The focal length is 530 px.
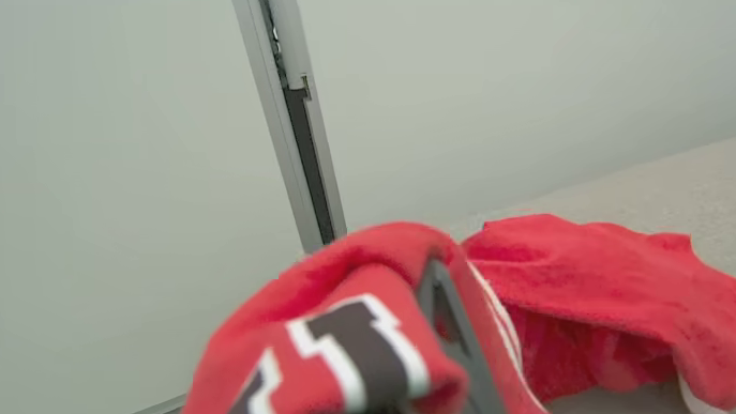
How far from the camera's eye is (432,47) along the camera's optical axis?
76.6cm

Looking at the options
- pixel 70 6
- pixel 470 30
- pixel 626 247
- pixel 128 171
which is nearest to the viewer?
pixel 626 247

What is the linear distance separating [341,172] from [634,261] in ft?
1.915

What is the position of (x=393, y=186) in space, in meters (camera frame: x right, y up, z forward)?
(0.040, 0.031, 0.825)

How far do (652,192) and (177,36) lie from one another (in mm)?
576

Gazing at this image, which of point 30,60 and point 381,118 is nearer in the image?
point 30,60

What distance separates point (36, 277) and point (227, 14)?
417 mm

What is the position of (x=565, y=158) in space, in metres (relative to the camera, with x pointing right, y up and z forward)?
(0.348, 0.086, 0.910)

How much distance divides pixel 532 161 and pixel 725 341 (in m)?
0.692

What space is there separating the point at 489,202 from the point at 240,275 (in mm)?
422

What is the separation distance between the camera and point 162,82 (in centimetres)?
67.8

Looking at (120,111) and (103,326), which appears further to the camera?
(103,326)

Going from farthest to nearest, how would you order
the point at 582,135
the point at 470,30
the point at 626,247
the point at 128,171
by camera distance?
the point at 582,135
the point at 470,30
the point at 128,171
the point at 626,247

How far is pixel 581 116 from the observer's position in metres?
0.886

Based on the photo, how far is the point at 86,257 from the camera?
0.710 metres

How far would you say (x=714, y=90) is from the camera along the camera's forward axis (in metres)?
0.964

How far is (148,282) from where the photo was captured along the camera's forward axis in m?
0.748

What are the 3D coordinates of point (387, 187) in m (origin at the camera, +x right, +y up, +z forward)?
(0.030, 0.030, 0.823)

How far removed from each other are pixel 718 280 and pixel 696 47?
0.843 metres

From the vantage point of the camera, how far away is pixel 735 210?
435 mm

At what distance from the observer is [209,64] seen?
68.9 centimetres

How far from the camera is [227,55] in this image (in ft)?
2.271

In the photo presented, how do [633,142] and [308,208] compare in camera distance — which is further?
[633,142]
